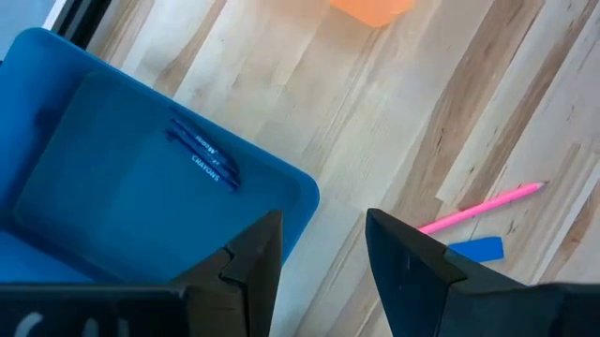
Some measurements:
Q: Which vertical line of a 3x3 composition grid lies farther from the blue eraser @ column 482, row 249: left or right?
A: left
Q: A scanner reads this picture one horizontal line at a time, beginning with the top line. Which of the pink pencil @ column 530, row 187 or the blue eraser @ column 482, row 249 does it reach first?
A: the pink pencil
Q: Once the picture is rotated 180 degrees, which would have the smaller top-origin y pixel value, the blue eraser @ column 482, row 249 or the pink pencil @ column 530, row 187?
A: the blue eraser
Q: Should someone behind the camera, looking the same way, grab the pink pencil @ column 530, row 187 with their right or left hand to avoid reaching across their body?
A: right
